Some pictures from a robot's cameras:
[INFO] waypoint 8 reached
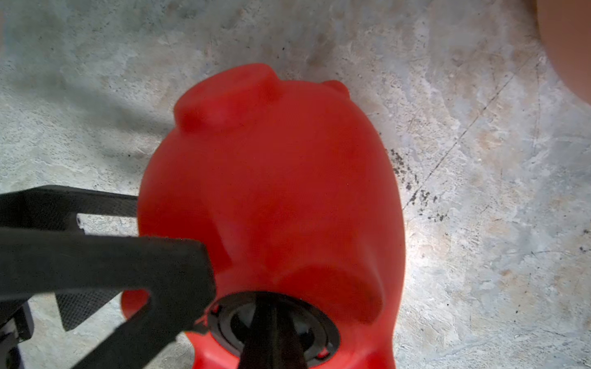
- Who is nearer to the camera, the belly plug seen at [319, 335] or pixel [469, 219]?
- The belly plug seen at [319, 335].
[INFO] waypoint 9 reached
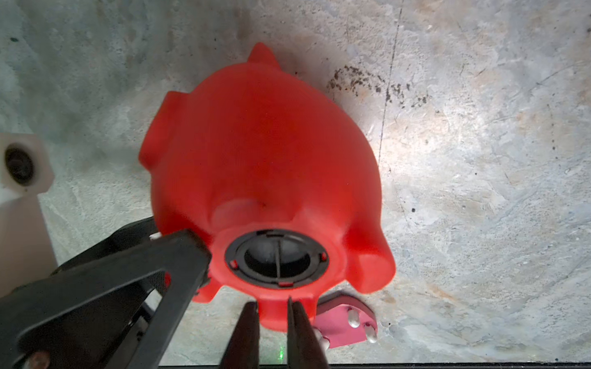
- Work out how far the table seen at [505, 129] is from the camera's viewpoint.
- 16.9 cm.
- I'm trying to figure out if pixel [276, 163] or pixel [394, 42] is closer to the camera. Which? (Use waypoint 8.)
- Pixel [276, 163].
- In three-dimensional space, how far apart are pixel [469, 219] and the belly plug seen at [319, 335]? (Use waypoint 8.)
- 12.8 cm.
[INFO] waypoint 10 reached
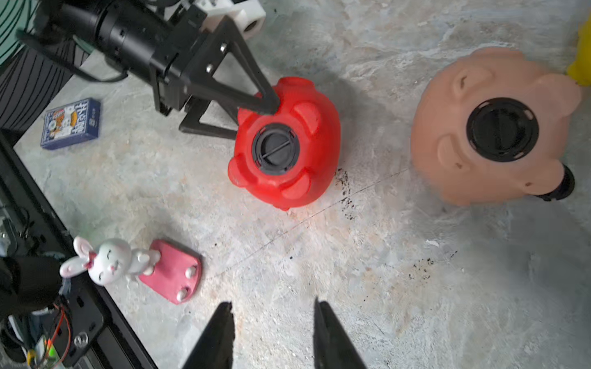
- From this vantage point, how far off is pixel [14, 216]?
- 38.5 cm.
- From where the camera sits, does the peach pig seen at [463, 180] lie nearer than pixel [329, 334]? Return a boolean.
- False
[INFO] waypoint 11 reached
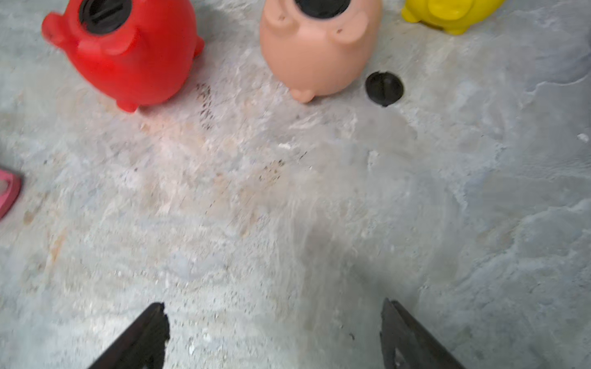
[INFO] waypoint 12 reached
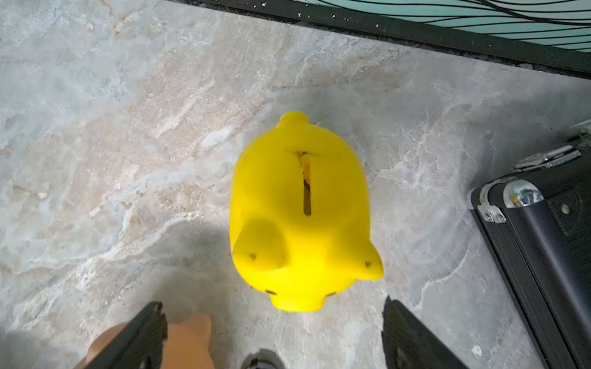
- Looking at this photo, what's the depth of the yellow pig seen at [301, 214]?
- 15.9 cm.
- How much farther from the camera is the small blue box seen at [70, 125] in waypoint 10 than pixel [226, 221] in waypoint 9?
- 28.6 cm.
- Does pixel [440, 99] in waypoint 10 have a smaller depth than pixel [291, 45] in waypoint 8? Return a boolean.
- False
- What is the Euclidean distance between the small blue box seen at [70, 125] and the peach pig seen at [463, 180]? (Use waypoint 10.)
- 50.7 cm.
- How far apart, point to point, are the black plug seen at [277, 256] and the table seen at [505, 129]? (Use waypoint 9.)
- 14.7 cm.
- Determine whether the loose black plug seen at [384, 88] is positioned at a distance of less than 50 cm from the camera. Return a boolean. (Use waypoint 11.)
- True
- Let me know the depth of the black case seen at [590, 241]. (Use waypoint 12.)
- 21.7 cm.
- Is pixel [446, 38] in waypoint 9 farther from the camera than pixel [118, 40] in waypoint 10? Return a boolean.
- False
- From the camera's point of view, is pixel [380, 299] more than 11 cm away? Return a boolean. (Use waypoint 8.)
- False
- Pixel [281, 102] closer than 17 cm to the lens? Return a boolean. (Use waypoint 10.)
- False
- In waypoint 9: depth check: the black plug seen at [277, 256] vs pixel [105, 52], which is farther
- Pixel [105, 52].
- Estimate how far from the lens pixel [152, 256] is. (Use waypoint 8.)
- 6.5 cm.
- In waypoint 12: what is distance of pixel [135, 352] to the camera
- 7.8 cm.
